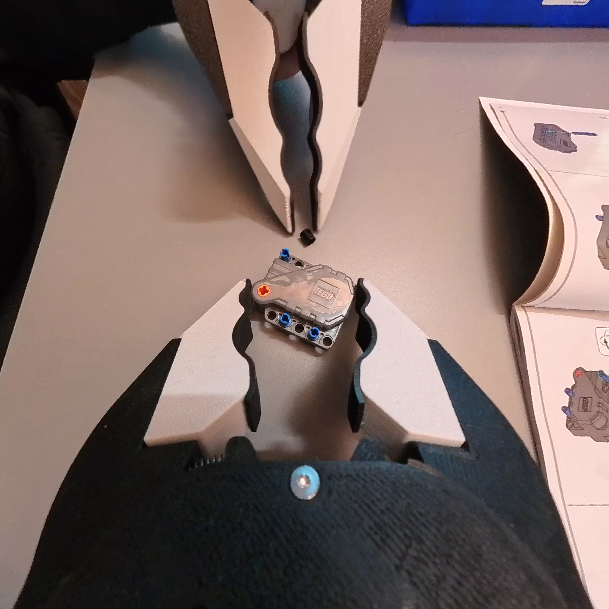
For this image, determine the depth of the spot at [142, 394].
71 mm
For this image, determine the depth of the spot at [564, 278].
129 mm
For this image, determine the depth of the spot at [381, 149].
187 mm
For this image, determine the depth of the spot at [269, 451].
131 mm
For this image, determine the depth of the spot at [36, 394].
134 mm
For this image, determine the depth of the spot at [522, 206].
177 mm
